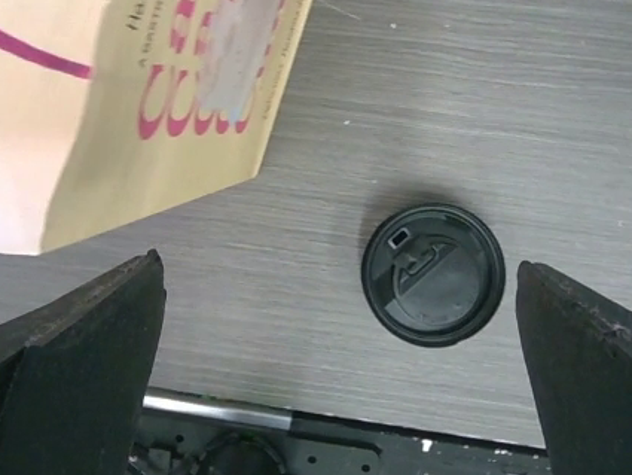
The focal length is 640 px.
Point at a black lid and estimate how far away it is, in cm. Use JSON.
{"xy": [434, 271], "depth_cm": 42.5}
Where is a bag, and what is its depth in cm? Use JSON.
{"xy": [14, 90], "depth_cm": 18.2}
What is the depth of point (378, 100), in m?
0.45
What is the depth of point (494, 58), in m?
0.44
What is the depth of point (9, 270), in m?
0.48
